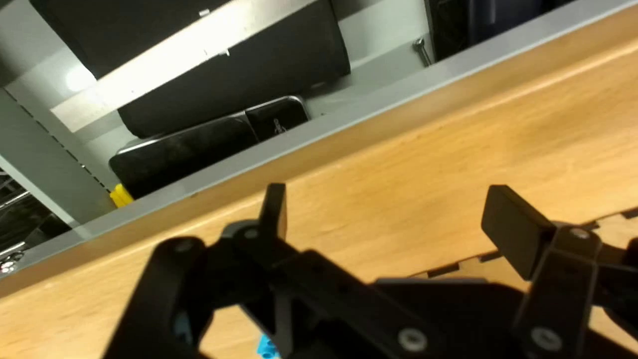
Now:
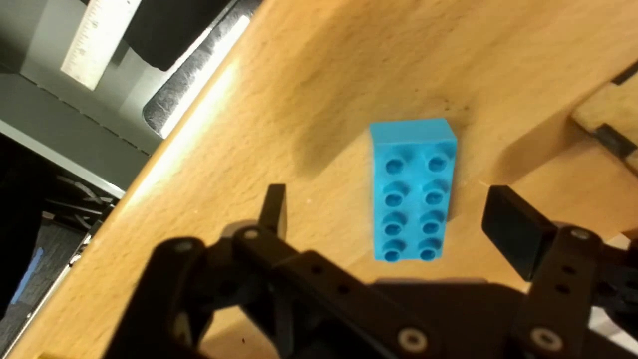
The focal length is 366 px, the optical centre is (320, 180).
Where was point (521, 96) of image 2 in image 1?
hidden
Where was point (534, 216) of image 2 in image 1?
on the gripper
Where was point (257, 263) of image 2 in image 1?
on the gripper
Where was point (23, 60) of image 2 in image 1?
[13, 80]
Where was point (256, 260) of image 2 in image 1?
on the gripper
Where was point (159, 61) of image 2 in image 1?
[140, 133]
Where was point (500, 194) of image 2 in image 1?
on the gripper
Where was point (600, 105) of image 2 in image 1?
hidden
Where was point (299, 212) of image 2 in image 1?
hidden
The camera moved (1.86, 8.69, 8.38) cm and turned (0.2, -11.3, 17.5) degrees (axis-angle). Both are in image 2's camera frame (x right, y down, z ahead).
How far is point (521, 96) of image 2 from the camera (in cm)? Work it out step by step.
In image 1: hidden, so can't triangulate
Estimated depth ≈ 14.8 cm
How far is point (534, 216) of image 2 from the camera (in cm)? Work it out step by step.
In image 1: it moves with the camera, so can't triangulate
Estimated depth ≈ 12.9 cm
